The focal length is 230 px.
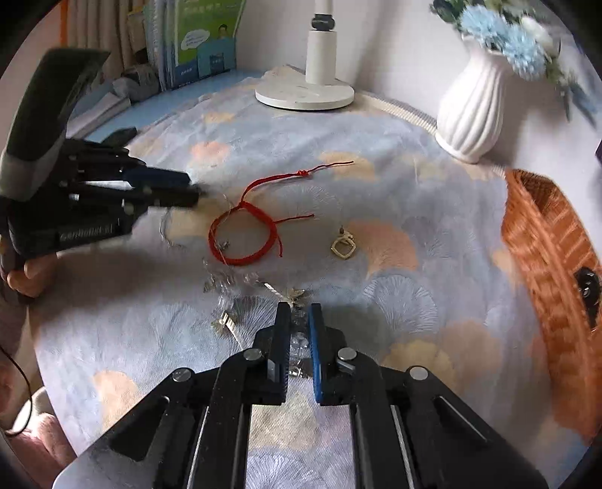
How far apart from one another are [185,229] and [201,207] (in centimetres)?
2.4

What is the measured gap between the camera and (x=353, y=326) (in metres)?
0.13

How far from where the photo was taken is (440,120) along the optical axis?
0.23m

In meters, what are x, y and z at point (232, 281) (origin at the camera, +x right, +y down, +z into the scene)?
(-0.042, 0.019, 0.140)

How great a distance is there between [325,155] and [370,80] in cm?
26.8

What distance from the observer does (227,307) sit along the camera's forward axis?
130mm

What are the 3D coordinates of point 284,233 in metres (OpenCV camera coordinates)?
(-0.011, -0.012, 0.161)

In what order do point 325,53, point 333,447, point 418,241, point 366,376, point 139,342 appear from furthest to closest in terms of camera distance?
1. point 325,53
2. point 418,241
3. point 139,342
4. point 333,447
5. point 366,376

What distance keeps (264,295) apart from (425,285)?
0.11 meters

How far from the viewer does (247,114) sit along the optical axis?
0.27 m

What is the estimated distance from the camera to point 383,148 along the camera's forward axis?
0.23 metres

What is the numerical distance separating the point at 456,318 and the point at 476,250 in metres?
0.07

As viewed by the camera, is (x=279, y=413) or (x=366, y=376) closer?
(x=366, y=376)

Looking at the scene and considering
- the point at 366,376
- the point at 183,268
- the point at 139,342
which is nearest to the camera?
the point at 366,376

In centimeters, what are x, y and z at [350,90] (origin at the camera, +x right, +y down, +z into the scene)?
(8.1, -25.8, 30.2)

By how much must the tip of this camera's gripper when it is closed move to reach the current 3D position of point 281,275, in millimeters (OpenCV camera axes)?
(-12, -21, 15)

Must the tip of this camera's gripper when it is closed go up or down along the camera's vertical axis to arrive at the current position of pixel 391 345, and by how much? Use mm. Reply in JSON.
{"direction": "down", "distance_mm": 20}

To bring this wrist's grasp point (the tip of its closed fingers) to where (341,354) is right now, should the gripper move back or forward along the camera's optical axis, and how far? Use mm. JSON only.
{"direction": "back", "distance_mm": 50}

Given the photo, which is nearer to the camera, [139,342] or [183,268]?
[139,342]

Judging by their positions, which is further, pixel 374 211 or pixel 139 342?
pixel 374 211

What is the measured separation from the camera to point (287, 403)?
0.334ft

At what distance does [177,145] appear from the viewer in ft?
0.75

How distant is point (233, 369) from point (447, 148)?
0.34 metres

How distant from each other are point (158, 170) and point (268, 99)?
0.20 m

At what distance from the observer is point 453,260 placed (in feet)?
0.51

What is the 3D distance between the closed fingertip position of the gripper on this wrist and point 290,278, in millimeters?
24

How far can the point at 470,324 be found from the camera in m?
0.13
